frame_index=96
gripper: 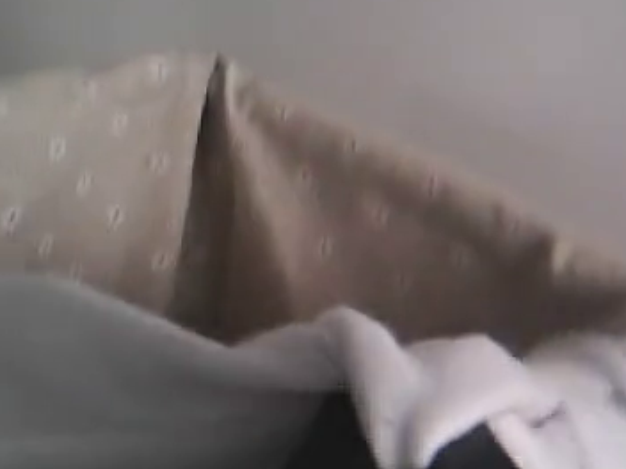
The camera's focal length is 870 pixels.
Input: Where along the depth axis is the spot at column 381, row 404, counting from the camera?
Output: approximately 10.2 cm
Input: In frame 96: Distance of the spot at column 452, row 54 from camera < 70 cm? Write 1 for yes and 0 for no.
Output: 1
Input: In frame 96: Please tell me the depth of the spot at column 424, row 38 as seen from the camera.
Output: approximately 42.9 cm
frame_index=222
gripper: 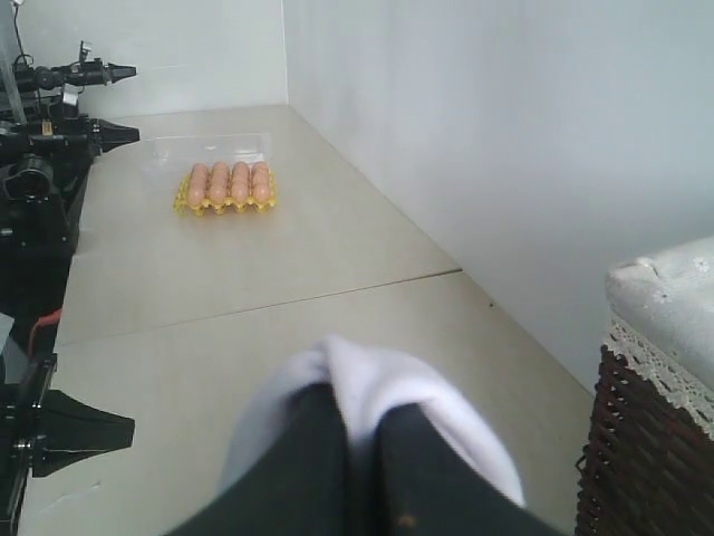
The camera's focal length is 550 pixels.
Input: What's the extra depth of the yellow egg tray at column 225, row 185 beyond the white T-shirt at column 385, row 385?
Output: approximately 116.6 cm
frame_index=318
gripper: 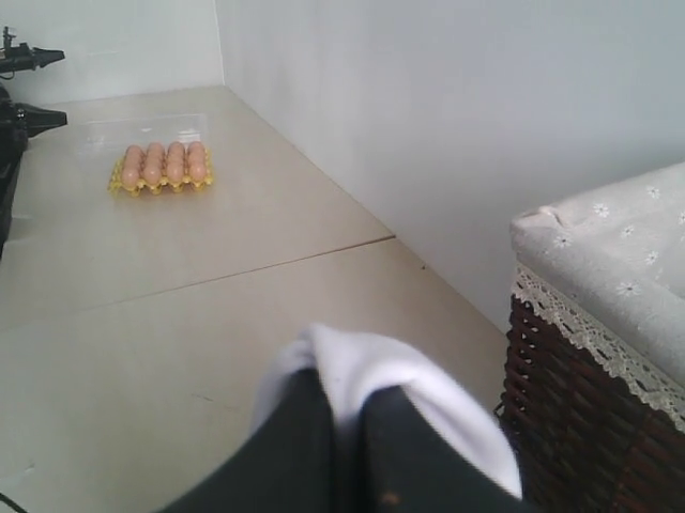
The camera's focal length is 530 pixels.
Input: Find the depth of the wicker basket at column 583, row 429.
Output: approximately 32.3 cm
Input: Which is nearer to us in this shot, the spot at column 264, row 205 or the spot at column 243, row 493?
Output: the spot at column 243, row 493
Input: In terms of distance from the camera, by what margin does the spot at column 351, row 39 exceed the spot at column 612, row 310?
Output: approximately 74.5 cm
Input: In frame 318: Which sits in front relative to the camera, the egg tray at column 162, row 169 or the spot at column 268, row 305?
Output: the spot at column 268, row 305
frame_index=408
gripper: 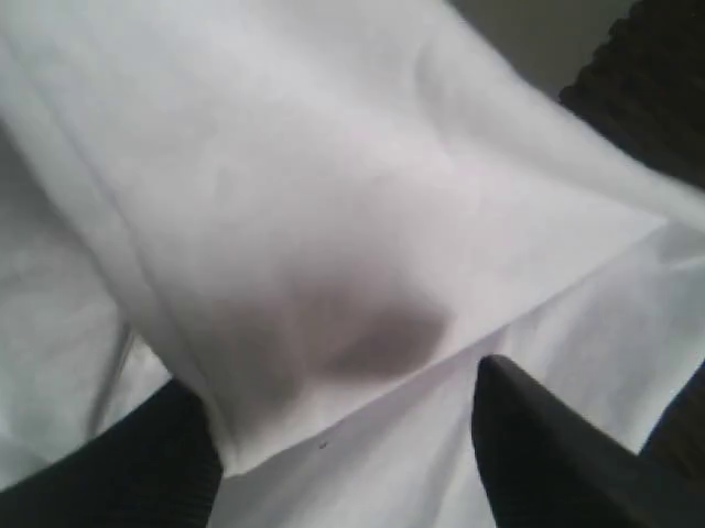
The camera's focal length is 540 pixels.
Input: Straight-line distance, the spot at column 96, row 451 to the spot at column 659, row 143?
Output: approximately 24.7 cm
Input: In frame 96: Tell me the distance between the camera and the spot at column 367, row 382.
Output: approximately 10.7 cm
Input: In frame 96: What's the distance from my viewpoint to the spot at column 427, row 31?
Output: approximately 42.8 cm
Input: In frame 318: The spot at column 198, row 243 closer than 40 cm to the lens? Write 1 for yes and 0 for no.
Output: 0
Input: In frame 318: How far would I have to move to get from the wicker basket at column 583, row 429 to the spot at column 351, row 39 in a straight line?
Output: approximately 86.7 cm
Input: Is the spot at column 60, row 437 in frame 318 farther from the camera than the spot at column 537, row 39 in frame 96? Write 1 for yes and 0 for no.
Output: 1
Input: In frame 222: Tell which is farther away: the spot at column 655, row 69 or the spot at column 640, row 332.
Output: the spot at column 655, row 69
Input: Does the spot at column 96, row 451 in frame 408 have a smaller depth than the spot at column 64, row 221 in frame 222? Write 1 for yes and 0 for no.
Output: 1
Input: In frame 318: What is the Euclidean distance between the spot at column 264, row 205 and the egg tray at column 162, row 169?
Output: approximately 26.6 cm
